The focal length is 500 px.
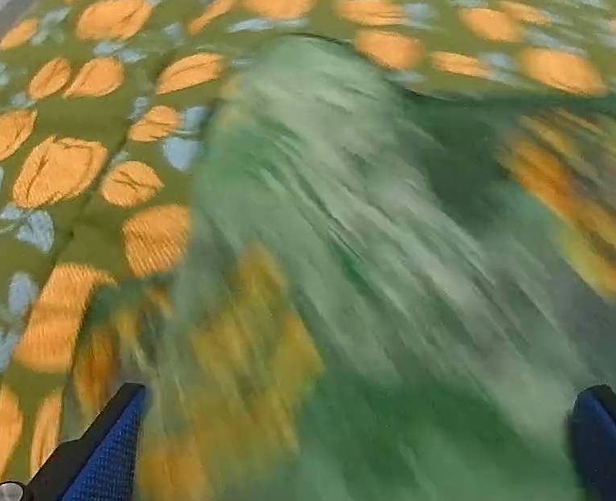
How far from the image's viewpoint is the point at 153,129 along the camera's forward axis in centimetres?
22.8

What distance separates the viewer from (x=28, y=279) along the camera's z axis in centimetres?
18.9

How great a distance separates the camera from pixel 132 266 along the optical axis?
0.187 meters

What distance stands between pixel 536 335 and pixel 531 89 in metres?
0.164

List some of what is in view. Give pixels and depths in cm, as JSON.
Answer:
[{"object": "green landscape-print quilted garment", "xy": [367, 359], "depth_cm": 14.0}]

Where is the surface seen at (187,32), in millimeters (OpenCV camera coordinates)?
(-81, -141, 296)

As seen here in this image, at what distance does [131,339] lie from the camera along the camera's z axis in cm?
16.9

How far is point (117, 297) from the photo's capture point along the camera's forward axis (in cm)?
18.0

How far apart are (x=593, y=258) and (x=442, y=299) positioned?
65 mm

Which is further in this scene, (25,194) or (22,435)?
(25,194)

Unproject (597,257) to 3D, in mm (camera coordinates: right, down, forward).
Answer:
(106, 3, 161)

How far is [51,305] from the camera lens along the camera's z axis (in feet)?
0.595

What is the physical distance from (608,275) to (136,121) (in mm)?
229

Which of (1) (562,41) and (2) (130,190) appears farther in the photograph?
(1) (562,41)

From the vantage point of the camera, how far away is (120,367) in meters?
0.163

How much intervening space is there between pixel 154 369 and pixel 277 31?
20.2 cm

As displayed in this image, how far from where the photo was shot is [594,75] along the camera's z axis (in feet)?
0.847

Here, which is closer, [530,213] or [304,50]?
[530,213]
